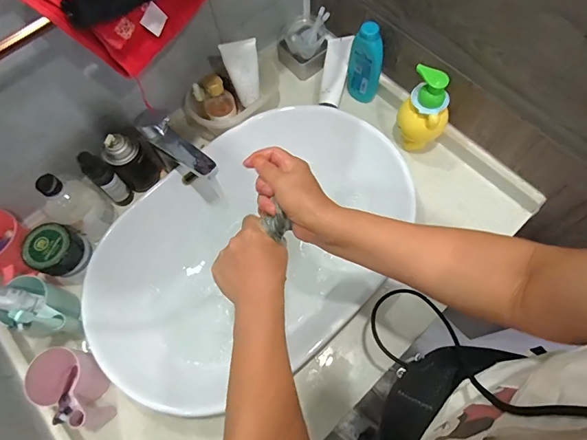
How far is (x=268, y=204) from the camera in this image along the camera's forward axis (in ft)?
1.475

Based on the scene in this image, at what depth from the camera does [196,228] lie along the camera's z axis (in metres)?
0.727

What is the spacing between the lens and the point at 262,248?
44.2cm

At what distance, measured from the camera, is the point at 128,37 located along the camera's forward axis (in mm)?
437

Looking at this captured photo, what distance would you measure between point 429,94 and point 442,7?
124 mm

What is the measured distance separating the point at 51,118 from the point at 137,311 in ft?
1.096

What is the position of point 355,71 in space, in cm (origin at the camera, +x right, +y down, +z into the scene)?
(11.9, -28.5, 74.8)

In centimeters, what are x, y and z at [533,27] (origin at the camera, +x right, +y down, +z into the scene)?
(30.4, -24.3, 49.5)

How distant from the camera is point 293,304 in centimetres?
68.5

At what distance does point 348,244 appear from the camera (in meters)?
0.410

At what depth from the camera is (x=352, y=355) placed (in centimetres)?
60.7

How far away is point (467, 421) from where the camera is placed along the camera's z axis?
317 mm

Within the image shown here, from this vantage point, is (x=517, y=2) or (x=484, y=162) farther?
(x=484, y=162)

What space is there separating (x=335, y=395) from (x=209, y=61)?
2.008 feet

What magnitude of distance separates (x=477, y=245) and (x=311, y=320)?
322 mm

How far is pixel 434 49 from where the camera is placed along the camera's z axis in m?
0.633

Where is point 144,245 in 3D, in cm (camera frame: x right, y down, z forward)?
(-26.5, 4.6, 69.6)

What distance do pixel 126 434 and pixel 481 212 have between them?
67.3 cm

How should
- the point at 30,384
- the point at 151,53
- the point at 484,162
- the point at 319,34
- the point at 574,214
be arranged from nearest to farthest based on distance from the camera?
1. the point at 151,53
2. the point at 30,384
3. the point at 574,214
4. the point at 484,162
5. the point at 319,34

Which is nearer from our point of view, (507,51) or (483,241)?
(483,241)

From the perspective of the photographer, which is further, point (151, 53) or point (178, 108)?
point (178, 108)

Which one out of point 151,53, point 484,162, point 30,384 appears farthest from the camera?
point 484,162

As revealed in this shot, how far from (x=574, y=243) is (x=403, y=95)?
390mm
